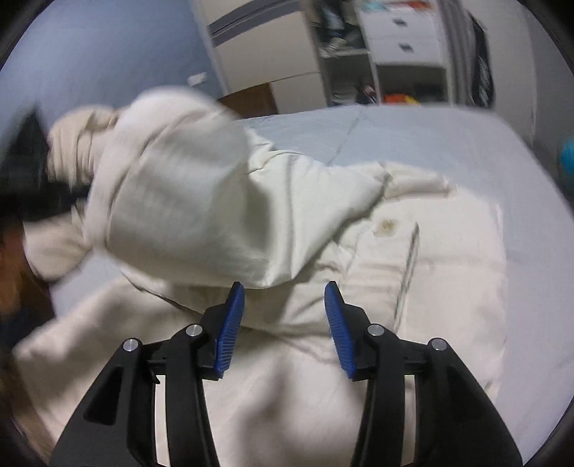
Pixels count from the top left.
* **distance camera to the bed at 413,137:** 48.7 centimeters
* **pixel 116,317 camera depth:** 23.9 centimeters
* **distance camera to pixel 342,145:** 54.5 centimeters
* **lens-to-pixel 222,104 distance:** 121.1 centimeters
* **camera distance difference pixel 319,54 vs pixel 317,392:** 101.6 centimeters
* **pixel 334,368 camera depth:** 16.2 centimeters
